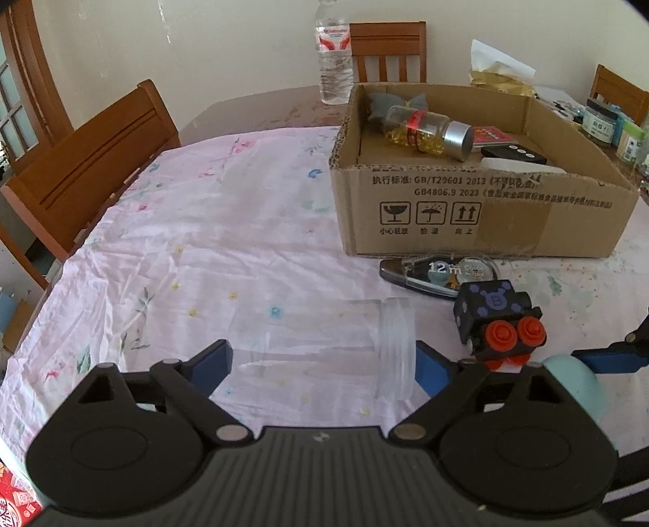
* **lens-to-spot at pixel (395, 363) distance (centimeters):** 13
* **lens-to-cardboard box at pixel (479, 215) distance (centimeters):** 18
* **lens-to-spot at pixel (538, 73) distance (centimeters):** 88
